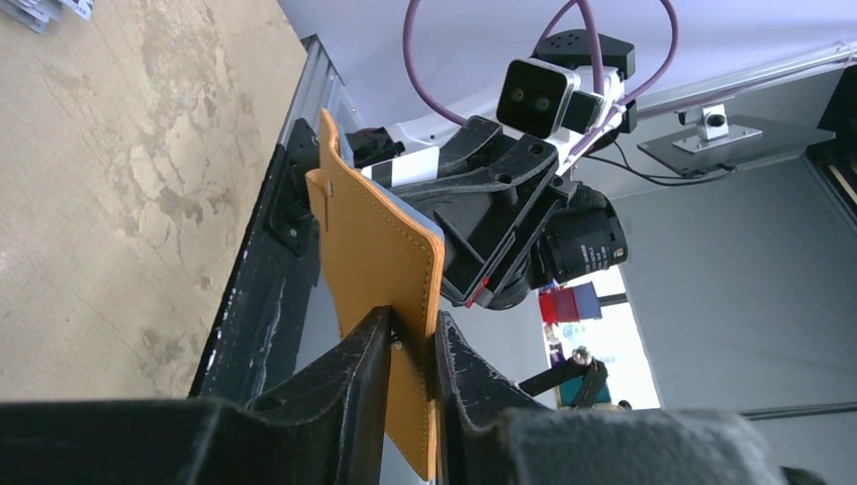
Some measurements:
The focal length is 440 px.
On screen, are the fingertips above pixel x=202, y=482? yes
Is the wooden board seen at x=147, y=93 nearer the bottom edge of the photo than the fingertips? no
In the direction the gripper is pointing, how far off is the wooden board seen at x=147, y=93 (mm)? approximately 262 mm
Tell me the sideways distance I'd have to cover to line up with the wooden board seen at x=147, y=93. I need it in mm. left by 238 mm
